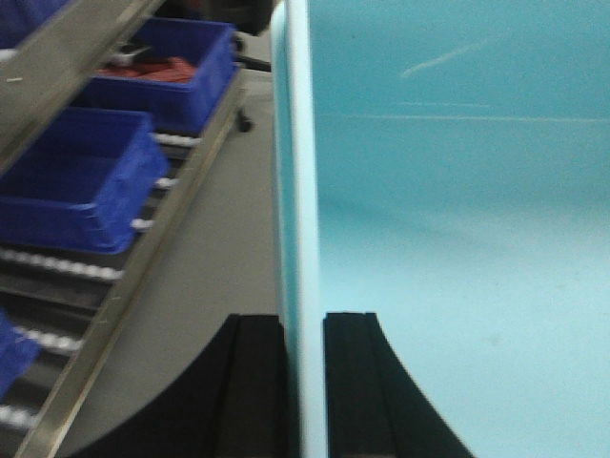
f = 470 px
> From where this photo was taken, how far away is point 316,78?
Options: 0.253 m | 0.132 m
0.253 m
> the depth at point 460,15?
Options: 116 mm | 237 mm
237 mm
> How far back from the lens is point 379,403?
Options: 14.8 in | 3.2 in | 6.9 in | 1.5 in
3.2 in
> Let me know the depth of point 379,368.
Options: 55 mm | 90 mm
90 mm
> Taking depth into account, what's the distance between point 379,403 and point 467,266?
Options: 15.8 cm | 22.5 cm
15.8 cm
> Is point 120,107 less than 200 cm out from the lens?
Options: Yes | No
Yes
